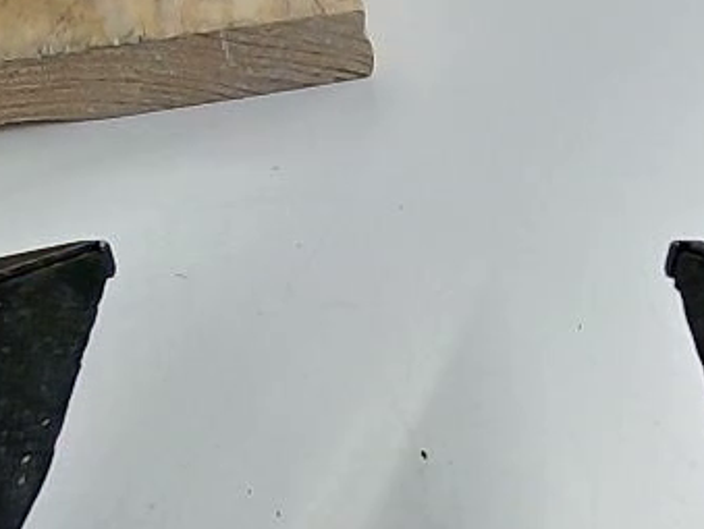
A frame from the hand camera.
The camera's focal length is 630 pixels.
**Question:** Give me the depth of pixel (354, 5).
**Answer:** 15.9 cm

**Question:** Which of the two, pixel (34, 287) or pixel (522, 113), is further from the camera?
**Answer:** Pixel (522, 113)

**Question:** How much distance separates the camera from pixel (248, 272)?
**Answer:** 15.4 cm

